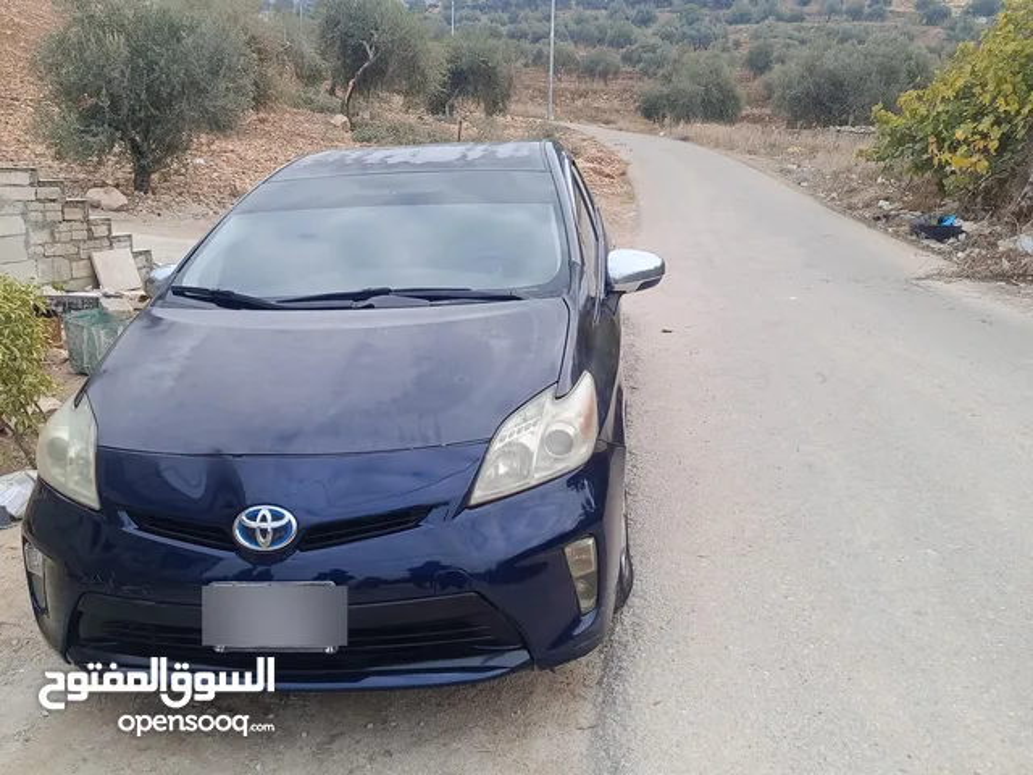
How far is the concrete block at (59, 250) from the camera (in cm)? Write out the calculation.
Edges: (43, 249), (79, 249)
Actual size ≈ 32.0 cm
Apparent size = 79 - 43 = 36 px
Focal length ≈ 920 px
Depth = focal length * actual size / apparent size = 920 * 32.0 / 36 = 817.8 cm
